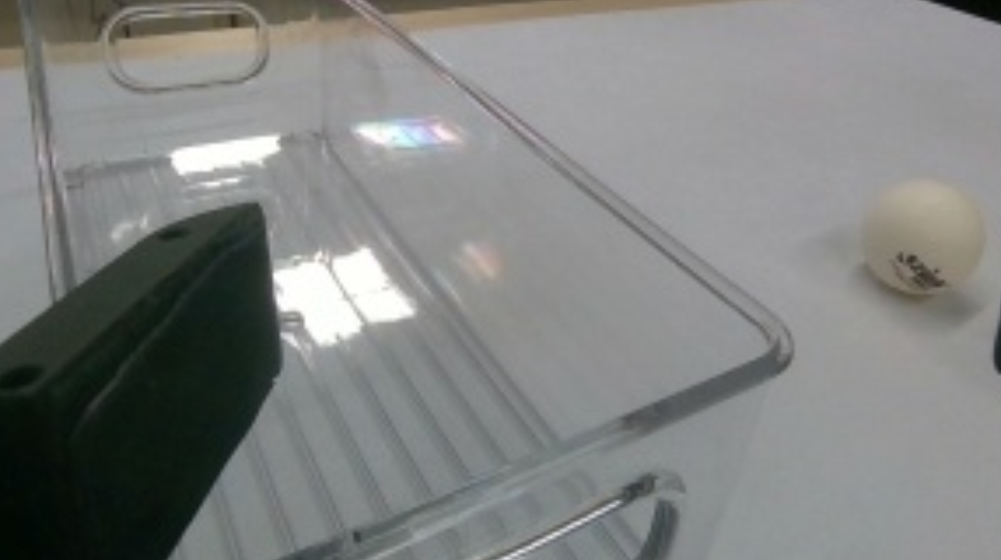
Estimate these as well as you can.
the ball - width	3.9 cm
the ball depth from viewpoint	24.7 cm
